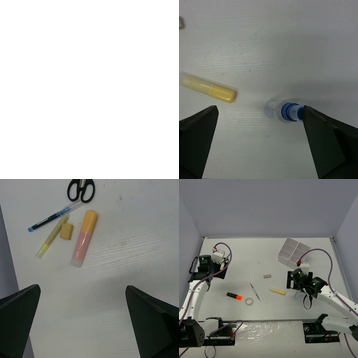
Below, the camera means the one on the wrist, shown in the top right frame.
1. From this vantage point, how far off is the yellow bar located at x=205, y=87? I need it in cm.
26.1 centimetres.
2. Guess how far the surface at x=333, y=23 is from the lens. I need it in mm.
260 millimetres.
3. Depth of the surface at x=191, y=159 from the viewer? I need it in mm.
93 millimetres.
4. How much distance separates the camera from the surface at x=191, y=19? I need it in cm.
26.0 centimetres.
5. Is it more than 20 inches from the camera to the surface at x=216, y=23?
No.
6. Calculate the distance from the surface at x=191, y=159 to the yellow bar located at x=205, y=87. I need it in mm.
188 millimetres.
